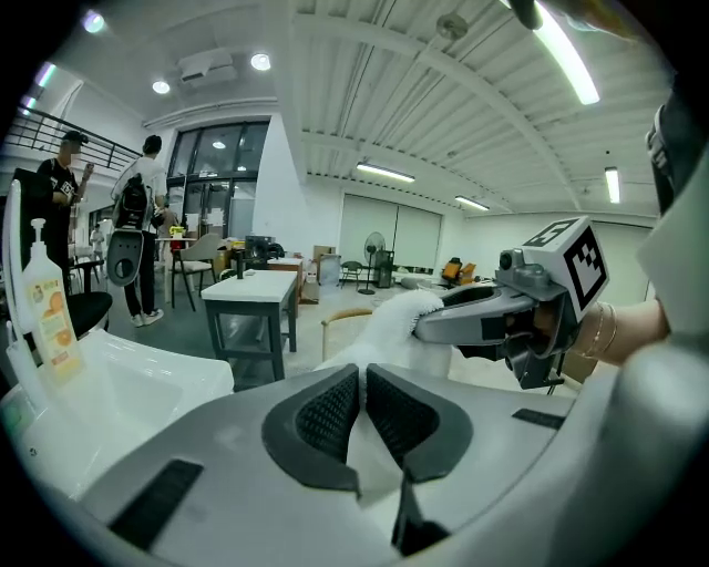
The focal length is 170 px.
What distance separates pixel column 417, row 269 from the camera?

about 557.4 cm

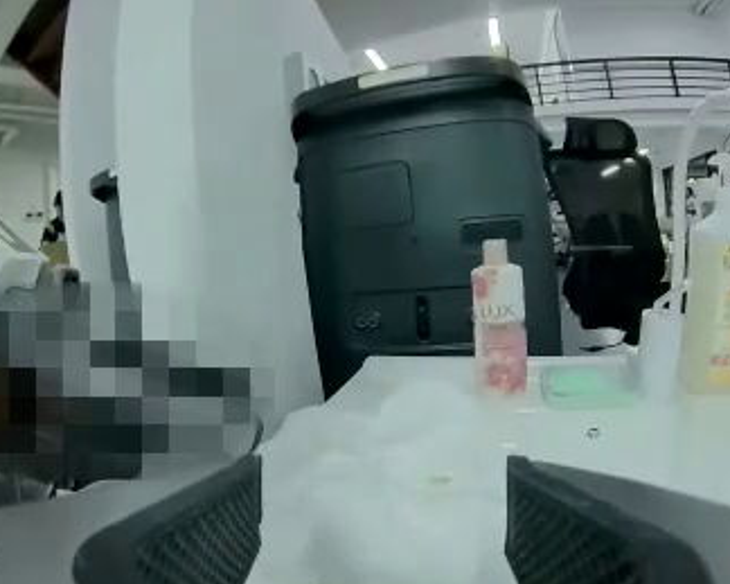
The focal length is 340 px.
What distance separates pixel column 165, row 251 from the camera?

about 46.3 cm

